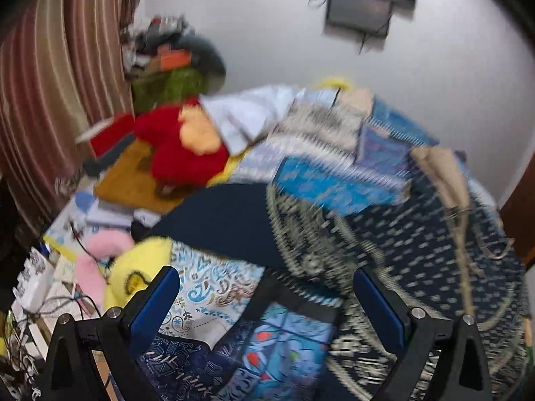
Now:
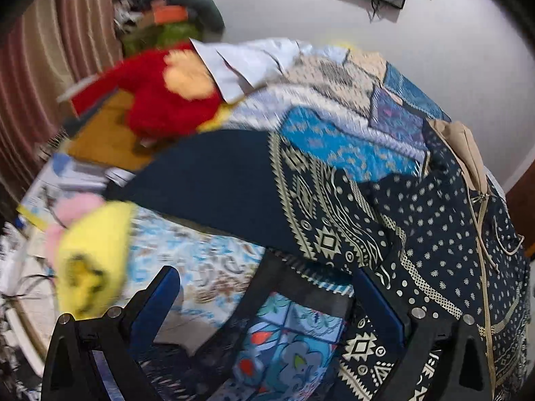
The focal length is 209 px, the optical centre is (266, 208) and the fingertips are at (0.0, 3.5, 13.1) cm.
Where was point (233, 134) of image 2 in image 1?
[237, 187]
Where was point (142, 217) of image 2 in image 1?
[177, 248]
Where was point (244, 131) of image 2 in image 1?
[246, 184]
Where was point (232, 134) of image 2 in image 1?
[236, 187]
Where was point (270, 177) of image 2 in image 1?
[266, 219]
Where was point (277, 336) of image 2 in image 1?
[276, 335]
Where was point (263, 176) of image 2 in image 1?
[261, 218]
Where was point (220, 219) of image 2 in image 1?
[232, 250]
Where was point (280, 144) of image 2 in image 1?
[274, 192]
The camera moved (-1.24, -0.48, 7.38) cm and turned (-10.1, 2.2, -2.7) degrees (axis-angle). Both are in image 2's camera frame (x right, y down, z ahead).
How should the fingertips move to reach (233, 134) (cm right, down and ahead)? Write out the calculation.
In image 1: (237, 187)
Lens distortion: too large to triangulate
Depth ≈ 22.8 cm
Right of the camera ≈ -3.8 cm
Down from the camera ≈ -8.6 cm
From the fingertips = (right, down, depth) − fingertips = (-3.8, -8.6, 22.8) − (0.0, 3.5, 13.1) = (-3.8, -12.1, 9.7) cm
Is that point where the fingertips would close? no
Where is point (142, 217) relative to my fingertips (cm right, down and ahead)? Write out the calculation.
In image 1: (177, 248)
Lens distortion: too large to triangulate
Depth ≈ 14.5 cm
Right of the camera ≈ -9.8 cm
Down from the camera ≈ 0.7 cm
From the fingertips = (right, down, depth) − fingertips = (-9.8, 0.7, 14.5) − (0.0, 3.5, 13.1) = (-9.8, -2.8, 1.4) cm
Is that point where the fingertips would close? no
